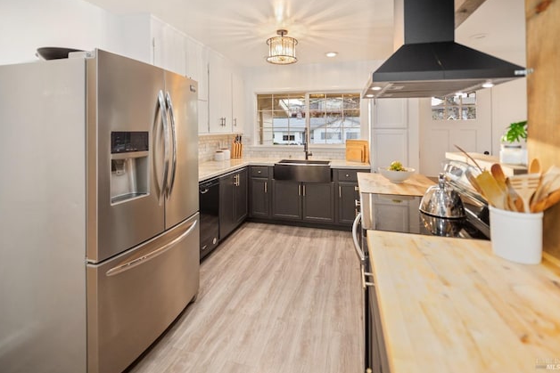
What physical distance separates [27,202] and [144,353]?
1.06 metres

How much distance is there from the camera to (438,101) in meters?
4.71

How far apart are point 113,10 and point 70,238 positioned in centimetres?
213

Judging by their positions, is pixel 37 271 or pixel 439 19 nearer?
pixel 37 271

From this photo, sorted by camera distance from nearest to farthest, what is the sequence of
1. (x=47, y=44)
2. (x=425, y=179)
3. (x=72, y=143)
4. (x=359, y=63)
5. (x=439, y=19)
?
(x=72, y=143) → (x=439, y=19) → (x=47, y=44) → (x=425, y=179) → (x=359, y=63)

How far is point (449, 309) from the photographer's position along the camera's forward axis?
2.29 ft

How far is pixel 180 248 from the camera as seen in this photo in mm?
2042

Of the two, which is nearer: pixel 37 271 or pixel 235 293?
pixel 37 271

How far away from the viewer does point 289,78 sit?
4692 mm

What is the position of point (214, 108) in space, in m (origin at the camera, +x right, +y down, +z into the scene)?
(-0.84, -1.01, 3.85)

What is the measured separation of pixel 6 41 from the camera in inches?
72.7

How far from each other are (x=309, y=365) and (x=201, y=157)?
309 centimetres

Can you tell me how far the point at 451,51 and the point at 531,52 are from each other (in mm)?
572

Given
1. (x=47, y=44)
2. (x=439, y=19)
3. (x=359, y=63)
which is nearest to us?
(x=439, y=19)

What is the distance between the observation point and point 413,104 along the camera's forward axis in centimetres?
403

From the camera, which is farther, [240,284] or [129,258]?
[240,284]

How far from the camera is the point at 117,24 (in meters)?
2.67

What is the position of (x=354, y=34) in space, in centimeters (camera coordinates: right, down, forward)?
(80, -165, 322)

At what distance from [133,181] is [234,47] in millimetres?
2656

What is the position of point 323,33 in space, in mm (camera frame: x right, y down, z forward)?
(463, -1641, 3191)

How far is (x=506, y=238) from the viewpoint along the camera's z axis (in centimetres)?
98

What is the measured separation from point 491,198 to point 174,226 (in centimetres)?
172

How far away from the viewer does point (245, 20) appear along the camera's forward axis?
113 inches
